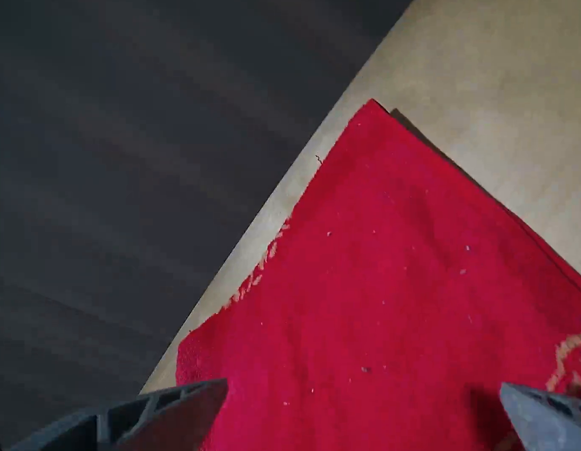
Comparing pixel x=554, y=117 with pixel x=271, y=328, the nearer to the camera is pixel x=554, y=117.
Along the camera's viewing axis, pixel x=107, y=375 is 124.0 cm out.
Out of pixel x=277, y=223 and pixel x=572, y=391, the one further from the camera is pixel x=277, y=223.
The photo places pixel x=539, y=263 at a depth of 15.3 cm.
The vector from pixel x=572, y=391 to pixel x=107, y=375 has a length of 136.1 cm.
From the viewpoint of this photo, pixel x=283, y=135 is 101.1 cm away.
The distance of pixel x=554, y=117 from pixel x=277, y=223 is about 29.2 cm.
